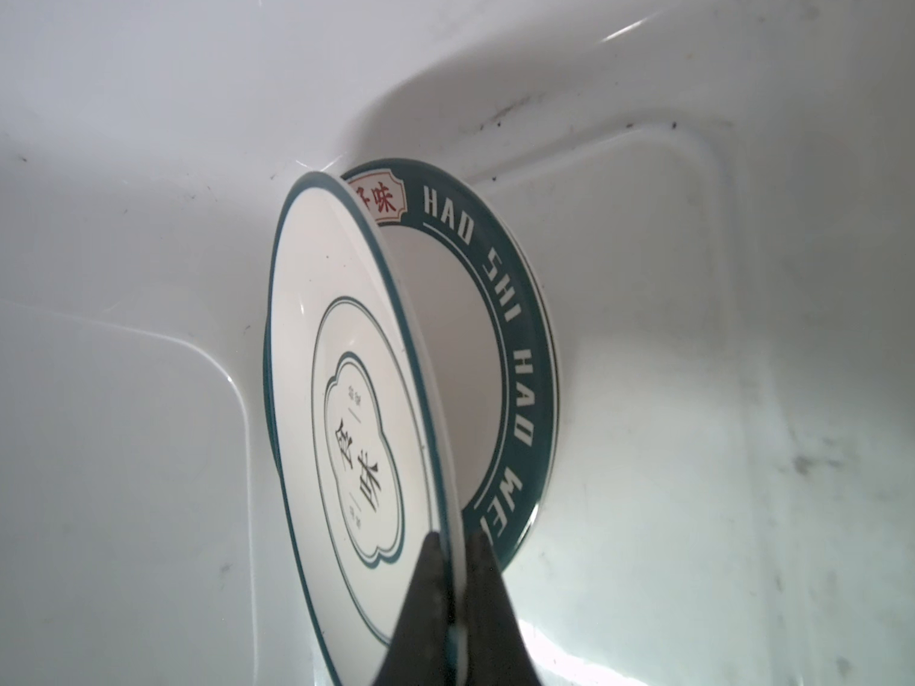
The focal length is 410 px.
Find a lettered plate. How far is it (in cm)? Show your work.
Pixel: (468, 278)
Opposite edges: (416, 161), (537, 511)
Size in the image = sqrt((537 - 416)^2 + (511 - 161)^2) = 370 px
Physical size ≈ 12.5 cm
Distance from the camera = focal length * physical size / size in the image = 410 * 12.5 / 370 = 13.9 cm
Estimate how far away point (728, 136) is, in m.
0.116
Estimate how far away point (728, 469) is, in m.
0.116
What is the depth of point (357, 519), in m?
0.159
